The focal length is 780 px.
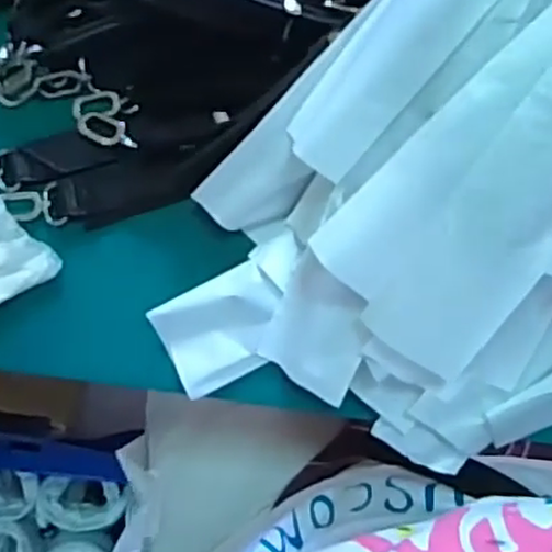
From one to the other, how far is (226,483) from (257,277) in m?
0.210

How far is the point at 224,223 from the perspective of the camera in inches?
17.35

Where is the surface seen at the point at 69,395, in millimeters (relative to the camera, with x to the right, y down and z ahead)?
(-296, 172, 1145)

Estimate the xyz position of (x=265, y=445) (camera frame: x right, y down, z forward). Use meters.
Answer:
(-0.008, 0.127, 0.593)

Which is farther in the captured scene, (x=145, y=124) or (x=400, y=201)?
(x=145, y=124)

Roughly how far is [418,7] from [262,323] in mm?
189

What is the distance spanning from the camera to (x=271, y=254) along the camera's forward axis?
0.444m

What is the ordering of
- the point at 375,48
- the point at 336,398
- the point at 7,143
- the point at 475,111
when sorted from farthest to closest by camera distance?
1. the point at 7,143
2. the point at 336,398
3. the point at 375,48
4. the point at 475,111

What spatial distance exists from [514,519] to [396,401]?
15.4cm

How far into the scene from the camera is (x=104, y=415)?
1154mm

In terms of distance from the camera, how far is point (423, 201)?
1.200ft

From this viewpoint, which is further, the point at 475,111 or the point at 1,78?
the point at 1,78

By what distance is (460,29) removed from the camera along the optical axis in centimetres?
36.2

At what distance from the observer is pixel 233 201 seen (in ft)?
1.430

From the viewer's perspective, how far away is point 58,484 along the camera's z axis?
0.986 m

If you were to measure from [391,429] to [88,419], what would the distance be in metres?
0.797

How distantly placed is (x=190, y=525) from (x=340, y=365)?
226 millimetres

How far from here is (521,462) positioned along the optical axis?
0.488 meters

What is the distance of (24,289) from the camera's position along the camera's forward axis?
1.492ft

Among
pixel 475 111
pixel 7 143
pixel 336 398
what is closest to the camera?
pixel 475 111

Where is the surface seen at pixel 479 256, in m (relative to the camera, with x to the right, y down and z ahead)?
(0.097, -0.009, 0.366)

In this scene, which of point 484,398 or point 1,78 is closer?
point 484,398

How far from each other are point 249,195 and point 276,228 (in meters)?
0.029
